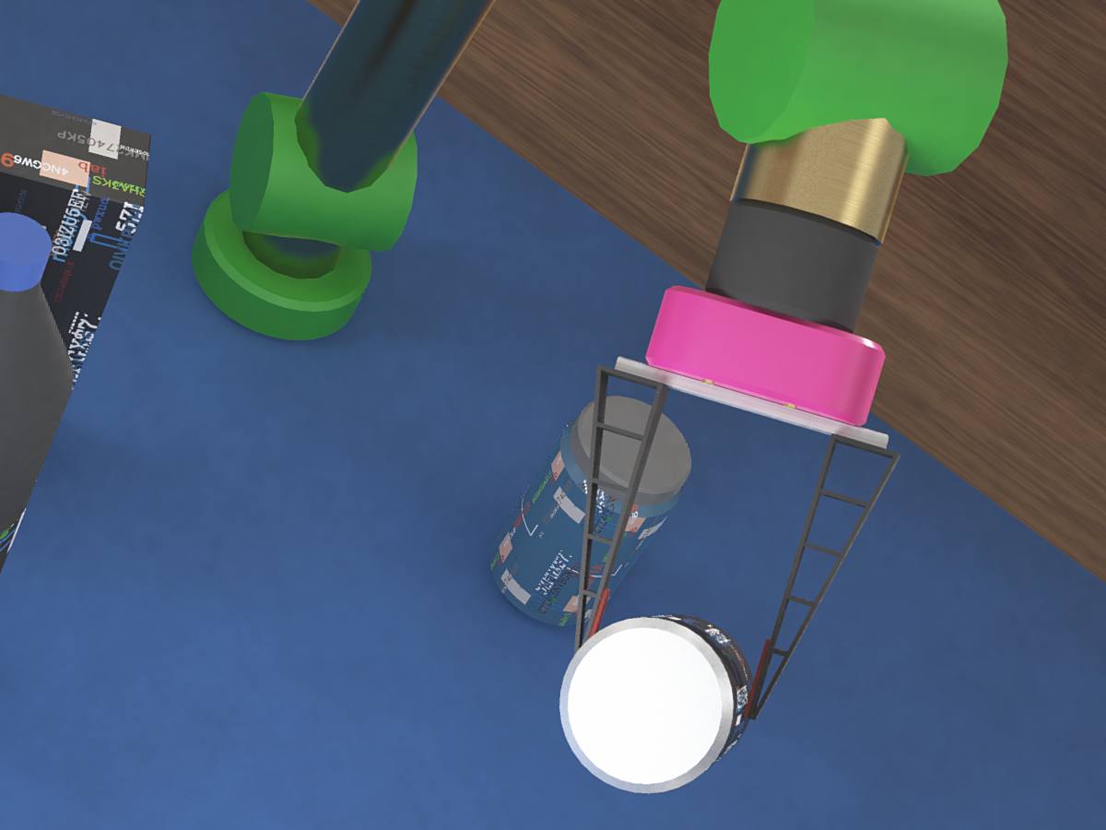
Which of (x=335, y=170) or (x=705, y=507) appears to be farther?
(x=705, y=507)

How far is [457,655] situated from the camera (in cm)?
132.9

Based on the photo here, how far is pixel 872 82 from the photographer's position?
0.90 metres

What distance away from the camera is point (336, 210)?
4.502 feet

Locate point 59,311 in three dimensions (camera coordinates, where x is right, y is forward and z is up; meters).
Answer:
(-0.251, 1.184, 0.053)

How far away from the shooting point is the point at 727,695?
872 mm

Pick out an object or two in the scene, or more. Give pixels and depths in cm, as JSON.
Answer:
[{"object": "can", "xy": [654, 701], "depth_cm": 87.4}]

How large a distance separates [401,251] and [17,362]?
0.56m

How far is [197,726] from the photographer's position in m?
1.23

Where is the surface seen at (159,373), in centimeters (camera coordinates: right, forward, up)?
(-23.3, 137.7, 2.5)

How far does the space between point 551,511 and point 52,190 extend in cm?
34.7

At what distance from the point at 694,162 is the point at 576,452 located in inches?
19.31

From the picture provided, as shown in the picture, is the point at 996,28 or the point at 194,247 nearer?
the point at 996,28

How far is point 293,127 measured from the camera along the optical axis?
1355 mm

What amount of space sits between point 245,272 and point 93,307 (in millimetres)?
233

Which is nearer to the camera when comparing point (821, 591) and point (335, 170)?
point (821, 591)

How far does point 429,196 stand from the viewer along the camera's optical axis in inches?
62.11

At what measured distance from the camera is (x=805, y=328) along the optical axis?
91.0 centimetres
